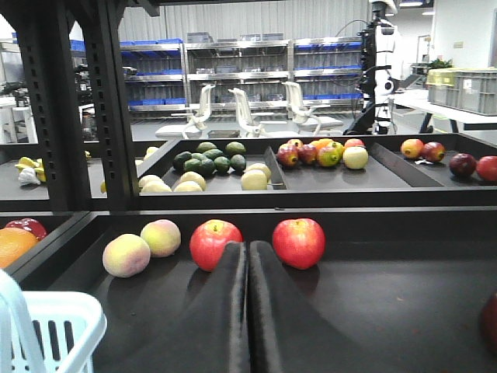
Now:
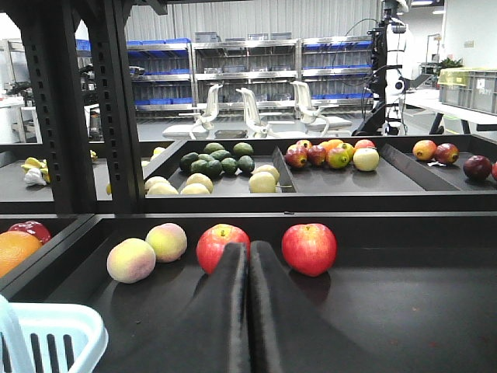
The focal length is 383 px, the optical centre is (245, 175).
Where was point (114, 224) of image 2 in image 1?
[109, 221]
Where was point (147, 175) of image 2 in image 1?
[141, 173]
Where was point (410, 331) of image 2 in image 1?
[394, 319]
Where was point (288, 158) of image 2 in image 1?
[279, 157]
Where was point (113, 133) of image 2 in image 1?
[108, 132]
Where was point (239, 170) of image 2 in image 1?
[231, 169]
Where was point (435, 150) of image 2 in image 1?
[422, 148]
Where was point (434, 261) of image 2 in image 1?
[419, 254]
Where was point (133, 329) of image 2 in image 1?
[129, 321]
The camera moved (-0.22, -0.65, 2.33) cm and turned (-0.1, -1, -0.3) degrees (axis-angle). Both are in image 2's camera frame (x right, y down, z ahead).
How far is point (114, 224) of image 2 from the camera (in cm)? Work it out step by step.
Same point in image 1: (109, 221)
Lens distortion: small
Corrected for the turn = (109, 221) rotated by (0.1, 1, 0.3) degrees = (116, 219)
Parallax in y = 219 - 224 = -5 px, too small to triangulate
Estimated depth: about 81.4 cm
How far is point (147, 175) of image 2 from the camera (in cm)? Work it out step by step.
Same point in image 1: (141, 173)
Lens distortion: small
Corrected for the turn = (141, 173) rotated by (0.1, 1, 0.3) degrees = (148, 172)
Parallax in y = 172 - 175 = -3 px, too small to triangulate
Estimated depth: about 112.2 cm
